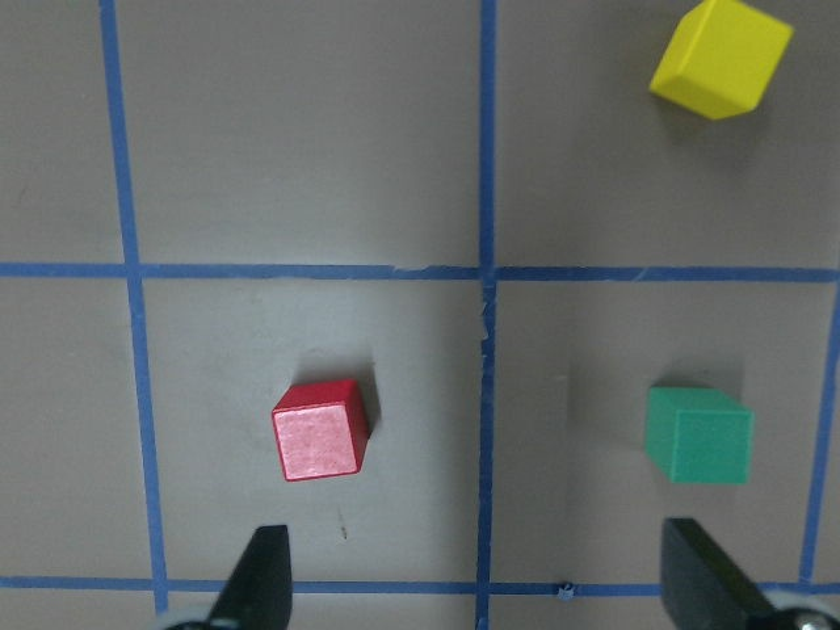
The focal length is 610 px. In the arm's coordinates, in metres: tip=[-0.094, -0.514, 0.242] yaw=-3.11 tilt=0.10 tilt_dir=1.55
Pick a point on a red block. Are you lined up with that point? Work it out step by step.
Red block: at (322, 432)
Spot straight below the gripper: (444, 331)
Error right in the image ≈ -0.074 m
Error up in the image ≈ -0.050 m
Image right, in the arm's axes = (cos(yaw), sin(yaw)) = (cos(-3.11), sin(-3.11)) = (-1.000, -0.032)
Image up, in the arm's axes = (-sin(yaw), cos(yaw)) = (0.032, -1.000)
Move = error right × image right + error up × image up = -0.074 × (-1.000, -0.032) + (-0.050) × (0.032, -1.000) = (0.072, 0.052) m
Goal = tip + move = (-0.094, -0.514) + (0.072, 0.052) = (-0.022, -0.462) m
Distance to move = √(0.072² + 0.052²) = 0.089 m
Lined up (within 0.02 m)? 0.089 ≥ 0.02, so no
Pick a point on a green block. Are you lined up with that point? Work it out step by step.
Green block: at (698, 439)
Spot straight below the gripper: (444, 331)
Error right in the image ≈ 0.154 m
Error up in the image ≈ -0.060 m
Image right, in the arm's axes = (cos(yaw), sin(yaw)) = (cos(-3.11), sin(-3.11)) = (-1.000, -0.032)
Image up, in the arm's axes = (-sin(yaw), cos(yaw)) = (0.032, -1.000)
Move = error right × image right + error up × image up = 0.154 × (-1.000, -0.032) + (-0.060) × (0.032, -1.000) = (-0.156, 0.055) m
Goal = tip + move = (-0.094, -0.514) + (-0.156, 0.055) = (-0.250, -0.459) m
Distance to move = √((-0.156)² + 0.055²) = 0.165 m
Lined up (within 0.02 m)? 0.165 ≥ 0.02, so no
